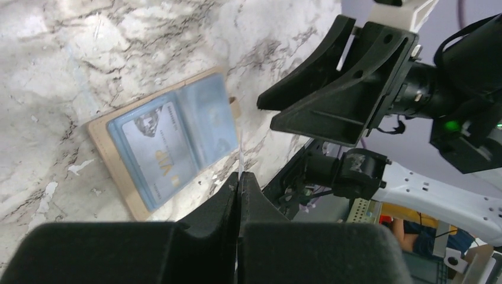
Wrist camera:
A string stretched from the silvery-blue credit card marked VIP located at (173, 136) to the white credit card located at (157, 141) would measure 1.8 centimeters.
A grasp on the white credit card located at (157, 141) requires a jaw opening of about 5.5 centimeters.
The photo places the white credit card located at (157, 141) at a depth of 23.4 centimeters.
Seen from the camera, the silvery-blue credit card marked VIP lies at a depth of 24.8 centimeters.
